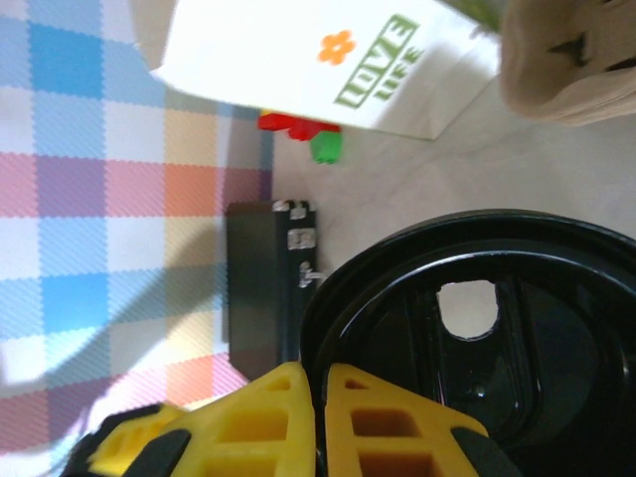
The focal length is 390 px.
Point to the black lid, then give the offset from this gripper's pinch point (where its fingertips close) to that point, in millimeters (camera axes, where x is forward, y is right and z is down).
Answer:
(467,328), offset (273, 144, 48)

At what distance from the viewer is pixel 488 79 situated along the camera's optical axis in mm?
335

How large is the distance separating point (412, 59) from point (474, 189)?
0.134 m

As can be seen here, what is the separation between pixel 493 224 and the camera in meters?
0.085

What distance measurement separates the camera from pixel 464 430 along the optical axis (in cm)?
6.1

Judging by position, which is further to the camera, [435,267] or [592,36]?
[592,36]

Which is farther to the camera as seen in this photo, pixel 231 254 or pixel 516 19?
pixel 231 254

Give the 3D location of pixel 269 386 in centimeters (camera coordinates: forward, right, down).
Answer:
(7.8, -0.9, 2.9)

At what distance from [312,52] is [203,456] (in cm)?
24.9

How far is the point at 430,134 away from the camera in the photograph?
379mm

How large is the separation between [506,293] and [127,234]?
0.621 m

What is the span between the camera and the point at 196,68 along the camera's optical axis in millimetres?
233

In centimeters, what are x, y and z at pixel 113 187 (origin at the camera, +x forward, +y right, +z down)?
(59.6, -30.6, -8.1)

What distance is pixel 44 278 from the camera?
1.830ft

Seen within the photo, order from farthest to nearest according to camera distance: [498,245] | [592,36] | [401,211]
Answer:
[401,211] → [592,36] → [498,245]

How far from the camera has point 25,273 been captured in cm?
54.4

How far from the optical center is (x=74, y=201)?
1.861 feet

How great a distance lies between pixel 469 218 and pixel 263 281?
0.495m
